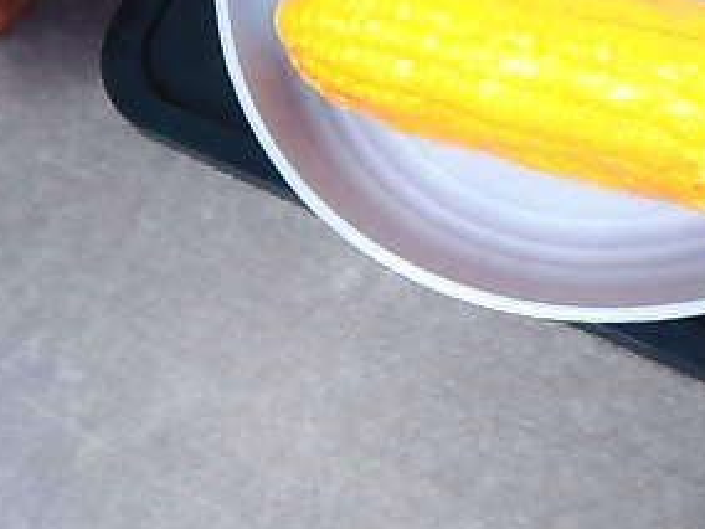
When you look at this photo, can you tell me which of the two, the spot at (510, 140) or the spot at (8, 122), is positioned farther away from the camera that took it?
spot at (8, 122)

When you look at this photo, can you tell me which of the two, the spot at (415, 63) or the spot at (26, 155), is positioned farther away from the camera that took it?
spot at (26, 155)

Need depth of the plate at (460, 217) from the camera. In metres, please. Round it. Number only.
0.29

